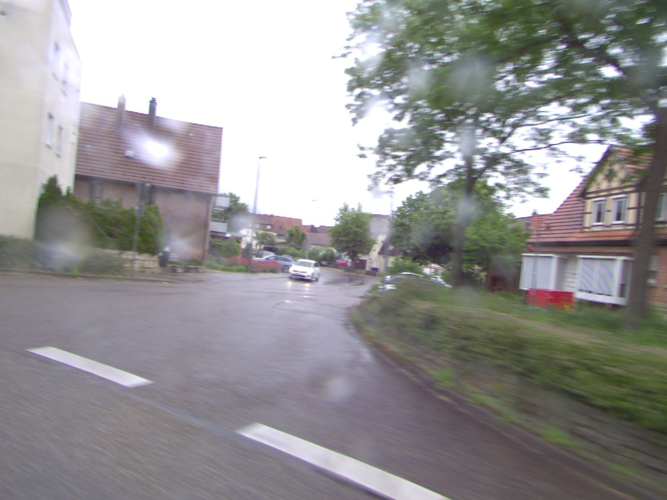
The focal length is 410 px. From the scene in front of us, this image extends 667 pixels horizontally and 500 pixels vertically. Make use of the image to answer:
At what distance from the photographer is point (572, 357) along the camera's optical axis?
3.88m

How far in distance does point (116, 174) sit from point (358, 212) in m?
42.5

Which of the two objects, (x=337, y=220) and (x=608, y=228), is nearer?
(x=608, y=228)

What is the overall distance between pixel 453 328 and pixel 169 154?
29.5 m

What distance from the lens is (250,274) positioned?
2899cm

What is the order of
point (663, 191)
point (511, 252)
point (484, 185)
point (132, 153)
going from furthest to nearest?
point (511, 252) → point (132, 153) → point (484, 185) → point (663, 191)

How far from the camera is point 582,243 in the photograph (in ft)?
75.3

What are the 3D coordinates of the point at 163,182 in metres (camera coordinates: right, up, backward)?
(-11.77, 4.51, -28.79)

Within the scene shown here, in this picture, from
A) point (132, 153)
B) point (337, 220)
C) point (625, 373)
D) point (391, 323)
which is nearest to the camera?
point (625, 373)

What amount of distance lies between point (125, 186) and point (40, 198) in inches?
488

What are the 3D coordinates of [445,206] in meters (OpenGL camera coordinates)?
(11.31, 4.28, -41.66)

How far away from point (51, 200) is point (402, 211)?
47796 millimetres

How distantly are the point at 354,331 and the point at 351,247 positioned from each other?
56.3 metres

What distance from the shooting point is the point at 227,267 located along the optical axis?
29913 mm

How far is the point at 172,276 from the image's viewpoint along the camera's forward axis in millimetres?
19324

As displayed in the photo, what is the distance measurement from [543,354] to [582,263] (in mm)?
21560

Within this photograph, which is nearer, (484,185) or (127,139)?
(484,185)

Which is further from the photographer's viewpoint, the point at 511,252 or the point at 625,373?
the point at 511,252

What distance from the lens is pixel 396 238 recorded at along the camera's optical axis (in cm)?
5877

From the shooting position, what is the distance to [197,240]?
2945 cm

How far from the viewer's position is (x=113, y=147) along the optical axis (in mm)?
29395

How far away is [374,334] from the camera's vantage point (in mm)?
8099

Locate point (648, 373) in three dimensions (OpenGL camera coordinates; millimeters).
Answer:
(2557, -964, -3274)
